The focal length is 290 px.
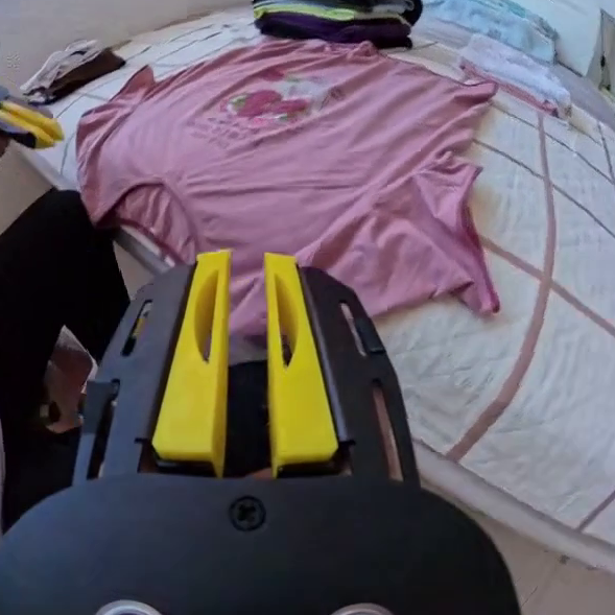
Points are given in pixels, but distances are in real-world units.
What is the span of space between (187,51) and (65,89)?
35.5 centimetres

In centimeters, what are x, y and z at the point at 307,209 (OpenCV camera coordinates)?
(0.2, -9.2, 27.0)

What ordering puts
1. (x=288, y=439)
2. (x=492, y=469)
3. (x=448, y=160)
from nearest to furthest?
(x=288, y=439) < (x=492, y=469) < (x=448, y=160)

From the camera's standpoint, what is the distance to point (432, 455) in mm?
231

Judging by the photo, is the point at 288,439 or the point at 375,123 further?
the point at 375,123

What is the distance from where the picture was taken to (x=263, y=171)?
0.289 metres

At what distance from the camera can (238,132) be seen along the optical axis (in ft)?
1.051

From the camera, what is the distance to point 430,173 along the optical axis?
0.949 ft

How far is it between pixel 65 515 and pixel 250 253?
0.242 meters

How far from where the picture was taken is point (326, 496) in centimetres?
5.0

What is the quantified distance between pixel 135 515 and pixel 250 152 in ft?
1.116

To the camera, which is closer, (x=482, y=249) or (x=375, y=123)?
(x=482, y=249)

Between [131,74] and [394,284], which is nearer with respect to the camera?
[394,284]

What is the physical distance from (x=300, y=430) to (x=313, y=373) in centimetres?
1.7

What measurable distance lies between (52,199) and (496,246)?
0.574 metres

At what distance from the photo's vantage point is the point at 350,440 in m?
0.066

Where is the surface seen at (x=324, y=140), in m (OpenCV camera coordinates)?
(0.025, -0.193, 0.312)

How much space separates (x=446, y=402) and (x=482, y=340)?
5.6 centimetres

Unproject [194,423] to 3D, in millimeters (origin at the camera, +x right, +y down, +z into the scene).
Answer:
(-26, 27, 62)

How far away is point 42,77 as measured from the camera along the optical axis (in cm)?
41.3

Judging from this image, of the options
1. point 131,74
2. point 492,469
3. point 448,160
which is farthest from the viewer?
point 131,74

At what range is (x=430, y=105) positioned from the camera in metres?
0.381

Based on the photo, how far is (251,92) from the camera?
0.367 meters
